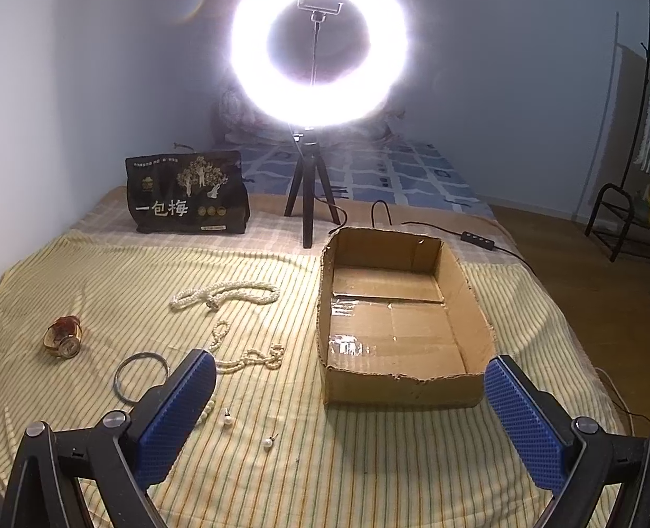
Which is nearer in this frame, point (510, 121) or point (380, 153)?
point (380, 153)

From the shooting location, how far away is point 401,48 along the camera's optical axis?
418 mm

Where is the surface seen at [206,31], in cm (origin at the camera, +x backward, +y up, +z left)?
(-95.3, 88.1, 47.3)

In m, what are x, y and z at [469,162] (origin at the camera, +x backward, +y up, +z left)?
(-1.722, 0.603, -0.850)

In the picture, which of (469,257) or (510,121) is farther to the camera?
(510,121)

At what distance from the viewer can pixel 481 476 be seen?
220mm

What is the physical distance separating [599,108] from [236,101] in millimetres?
2129

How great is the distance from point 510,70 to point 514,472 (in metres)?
1.934

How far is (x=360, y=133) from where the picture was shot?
4.047ft

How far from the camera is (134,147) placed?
30.15 inches

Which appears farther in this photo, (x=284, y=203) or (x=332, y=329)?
(x=284, y=203)

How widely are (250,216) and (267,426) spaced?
17.92 inches

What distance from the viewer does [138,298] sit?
406mm

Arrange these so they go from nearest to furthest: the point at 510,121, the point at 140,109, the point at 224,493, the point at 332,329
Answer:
the point at 224,493
the point at 332,329
the point at 140,109
the point at 510,121

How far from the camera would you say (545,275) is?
1154 mm

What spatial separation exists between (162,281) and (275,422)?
0.927 feet

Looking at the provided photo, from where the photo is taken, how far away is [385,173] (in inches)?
40.52

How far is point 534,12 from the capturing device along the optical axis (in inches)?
44.59

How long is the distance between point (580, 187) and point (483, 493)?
2248mm

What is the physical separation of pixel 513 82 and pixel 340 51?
158.8 cm

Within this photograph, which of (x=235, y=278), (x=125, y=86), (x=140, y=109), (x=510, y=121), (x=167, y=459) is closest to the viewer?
(x=167, y=459)

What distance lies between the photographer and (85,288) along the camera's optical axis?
403mm

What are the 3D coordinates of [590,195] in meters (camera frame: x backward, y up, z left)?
(-1.647, 0.466, -1.811)
